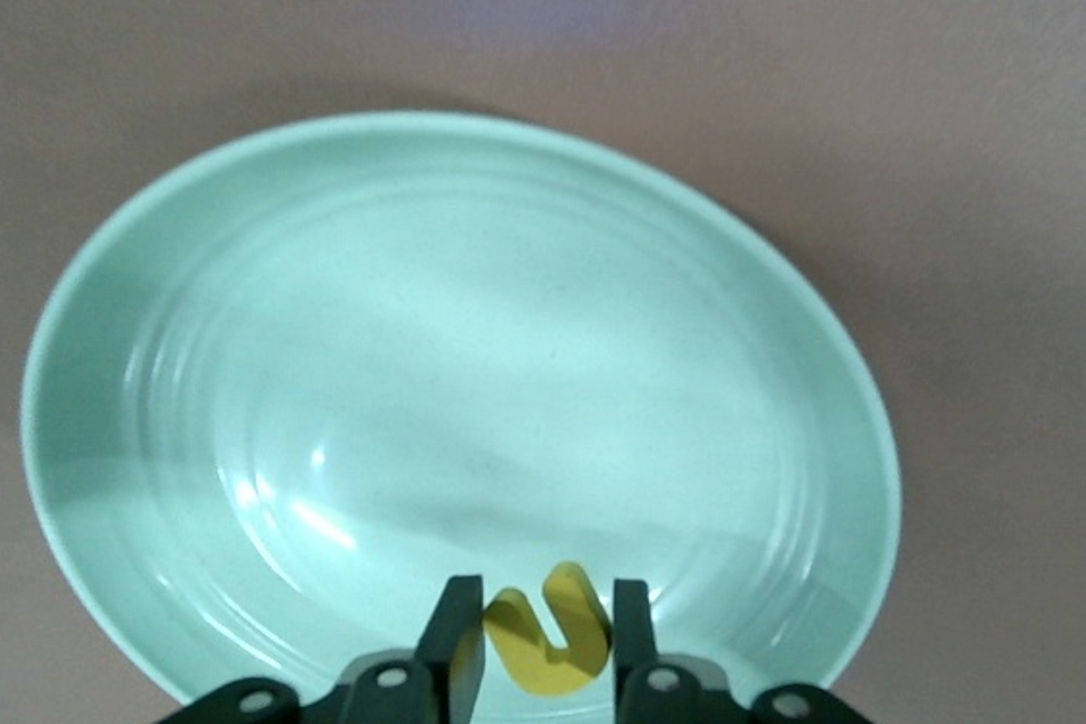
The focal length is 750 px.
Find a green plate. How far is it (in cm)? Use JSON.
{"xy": [366, 389], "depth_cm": 17.8}
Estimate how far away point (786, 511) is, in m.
0.181
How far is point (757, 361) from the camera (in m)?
0.164
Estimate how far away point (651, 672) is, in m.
0.118
